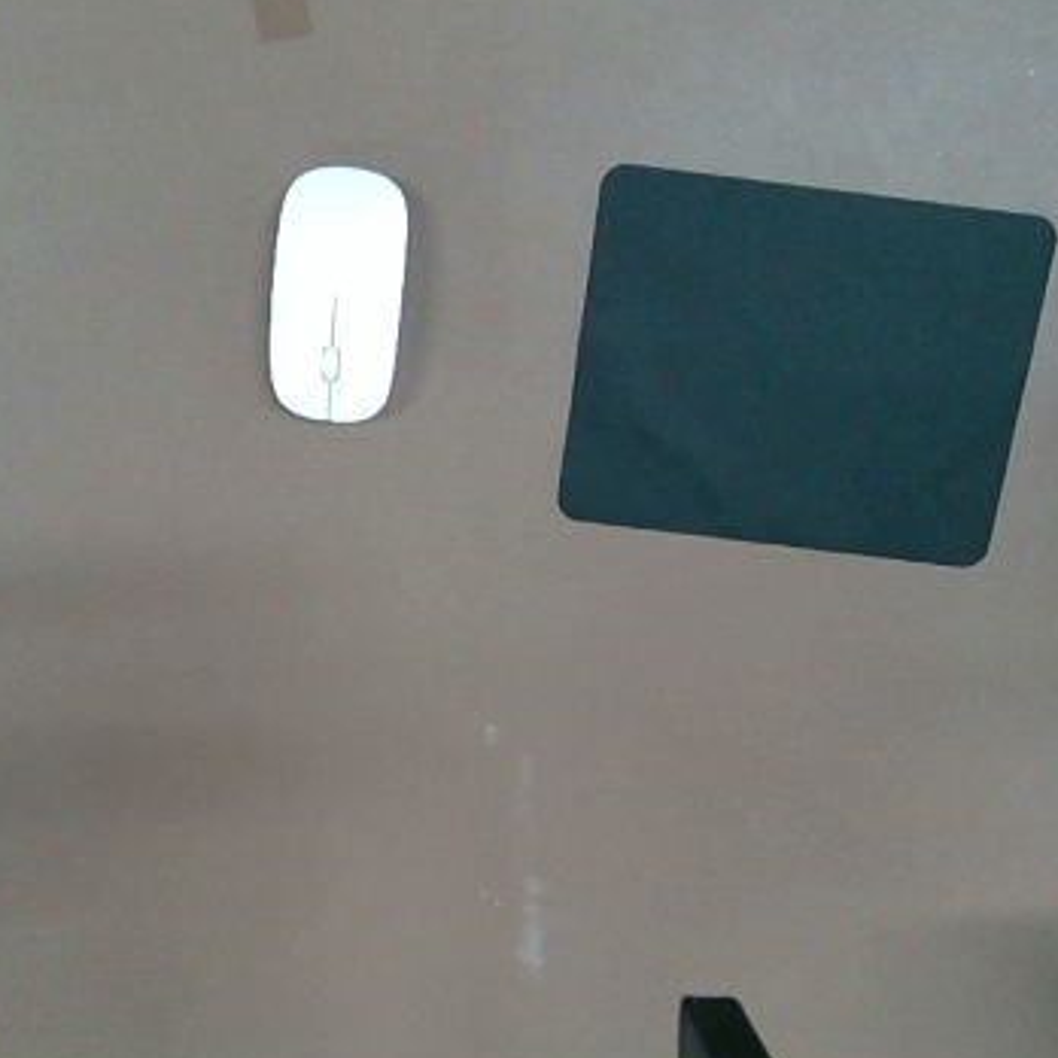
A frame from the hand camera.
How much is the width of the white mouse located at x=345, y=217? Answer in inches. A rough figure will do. Around 2 in.
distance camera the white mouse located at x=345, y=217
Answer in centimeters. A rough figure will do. Around 52 cm.
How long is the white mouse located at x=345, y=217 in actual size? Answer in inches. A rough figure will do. Around 4 in.
